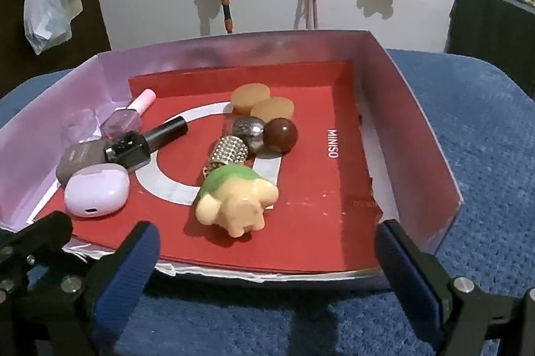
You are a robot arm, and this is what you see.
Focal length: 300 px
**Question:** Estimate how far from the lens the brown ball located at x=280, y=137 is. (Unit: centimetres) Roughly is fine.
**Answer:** approximately 22 centimetres

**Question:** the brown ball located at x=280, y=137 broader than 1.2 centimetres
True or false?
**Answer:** true

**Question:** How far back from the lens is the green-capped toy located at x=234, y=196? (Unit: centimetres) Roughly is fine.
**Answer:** approximately 16 centimetres

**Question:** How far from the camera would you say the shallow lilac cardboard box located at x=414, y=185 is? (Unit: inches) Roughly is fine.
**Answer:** approximately 6 inches

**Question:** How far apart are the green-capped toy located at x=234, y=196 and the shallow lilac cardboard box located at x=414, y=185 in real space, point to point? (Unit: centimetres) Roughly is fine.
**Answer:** approximately 10 centimetres

